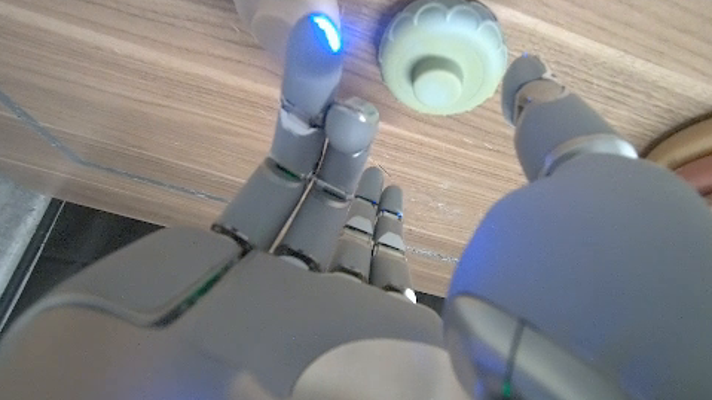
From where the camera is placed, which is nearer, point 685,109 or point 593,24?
point 593,24

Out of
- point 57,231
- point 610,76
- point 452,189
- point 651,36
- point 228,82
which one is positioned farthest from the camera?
point 57,231

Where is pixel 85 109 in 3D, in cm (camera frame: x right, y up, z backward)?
(-25.2, 7.9, -32.1)

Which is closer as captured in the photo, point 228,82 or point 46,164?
point 228,82

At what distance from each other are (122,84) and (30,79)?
0.322 feet

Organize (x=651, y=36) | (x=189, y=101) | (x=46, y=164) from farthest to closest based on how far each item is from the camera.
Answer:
1. (x=46, y=164)
2. (x=189, y=101)
3. (x=651, y=36)

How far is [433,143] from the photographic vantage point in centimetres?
24.7

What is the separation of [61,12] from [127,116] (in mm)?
111

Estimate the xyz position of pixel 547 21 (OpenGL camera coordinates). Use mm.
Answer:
(89, 76, -147)

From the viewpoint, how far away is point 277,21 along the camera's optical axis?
0.150 meters

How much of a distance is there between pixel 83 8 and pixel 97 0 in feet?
0.051

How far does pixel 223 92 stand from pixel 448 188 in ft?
0.660

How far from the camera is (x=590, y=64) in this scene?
16.0 cm

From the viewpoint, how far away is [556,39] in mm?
153

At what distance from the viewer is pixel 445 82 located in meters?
0.157

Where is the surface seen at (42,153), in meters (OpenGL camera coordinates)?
(-0.414, 0.057, -0.459)

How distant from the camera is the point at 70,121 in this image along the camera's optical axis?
35.2 centimetres

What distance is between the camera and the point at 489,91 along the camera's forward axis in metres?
0.165

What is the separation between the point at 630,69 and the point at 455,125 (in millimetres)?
96

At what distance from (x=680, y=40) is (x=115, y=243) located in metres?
0.857

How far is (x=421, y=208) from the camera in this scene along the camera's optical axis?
353 millimetres

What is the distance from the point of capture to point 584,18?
5.58 inches

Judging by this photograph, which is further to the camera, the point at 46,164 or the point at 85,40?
the point at 46,164
